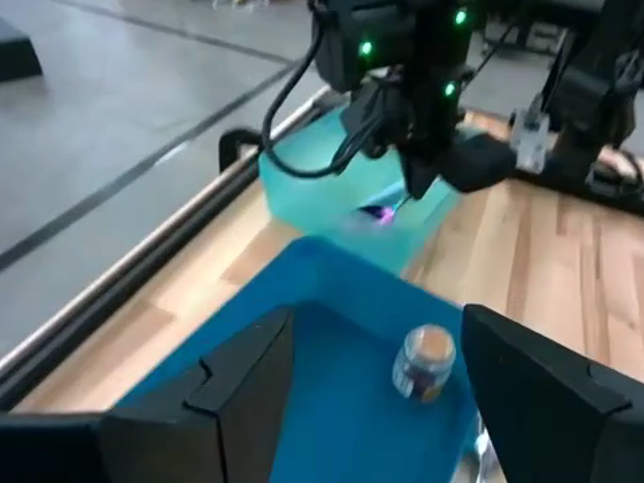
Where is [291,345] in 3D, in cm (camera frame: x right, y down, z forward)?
(-0.7, 2.3, 9.8)

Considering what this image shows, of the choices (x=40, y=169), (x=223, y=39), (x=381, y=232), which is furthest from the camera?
(x=223, y=39)

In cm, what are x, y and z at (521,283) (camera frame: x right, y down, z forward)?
(20.9, 4.4, 44.4)

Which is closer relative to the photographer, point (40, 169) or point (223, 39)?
point (40, 169)

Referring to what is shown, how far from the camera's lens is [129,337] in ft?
1.211

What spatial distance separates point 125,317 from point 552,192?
21.18 inches

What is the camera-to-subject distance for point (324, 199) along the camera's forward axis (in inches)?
16.78

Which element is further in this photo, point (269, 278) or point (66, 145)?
point (66, 145)

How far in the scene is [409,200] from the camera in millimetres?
533

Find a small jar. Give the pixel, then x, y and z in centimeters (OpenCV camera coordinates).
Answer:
(425, 362), at (7.4, 8.6, 30.4)

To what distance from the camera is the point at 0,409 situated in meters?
0.311

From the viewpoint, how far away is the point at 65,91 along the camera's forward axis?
2.687 m

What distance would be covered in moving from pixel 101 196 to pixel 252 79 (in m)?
1.467

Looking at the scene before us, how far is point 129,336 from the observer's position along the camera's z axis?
37.0cm

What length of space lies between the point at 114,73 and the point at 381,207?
9.890 feet

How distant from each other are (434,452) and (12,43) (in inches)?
130.47

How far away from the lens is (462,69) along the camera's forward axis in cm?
35.1

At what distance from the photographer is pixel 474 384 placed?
96 millimetres
